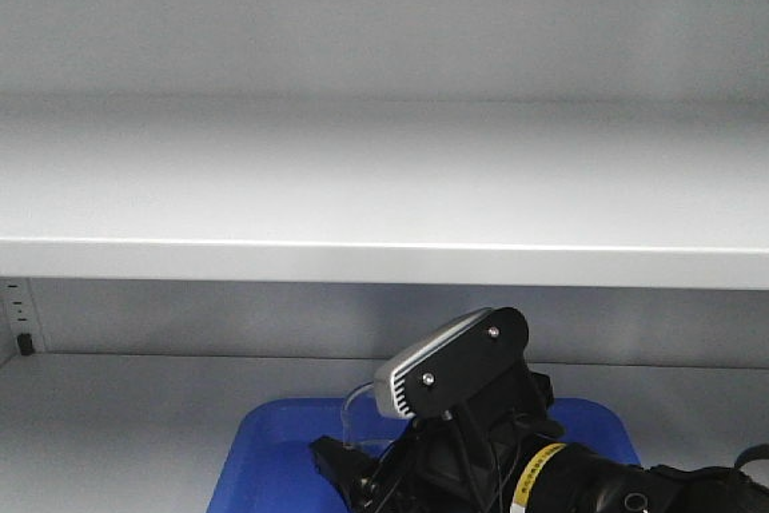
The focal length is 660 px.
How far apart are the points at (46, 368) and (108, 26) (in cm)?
35.8
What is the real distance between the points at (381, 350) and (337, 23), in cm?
33.8
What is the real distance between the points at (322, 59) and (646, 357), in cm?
45.9
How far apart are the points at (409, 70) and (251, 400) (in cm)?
35.2
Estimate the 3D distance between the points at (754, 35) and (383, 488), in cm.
51.8
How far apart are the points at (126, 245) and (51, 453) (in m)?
0.386
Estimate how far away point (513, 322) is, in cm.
32.2
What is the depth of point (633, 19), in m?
0.583
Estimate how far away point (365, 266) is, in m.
0.290
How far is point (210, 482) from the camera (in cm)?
55.2
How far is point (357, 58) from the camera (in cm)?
60.2
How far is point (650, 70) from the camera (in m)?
0.601
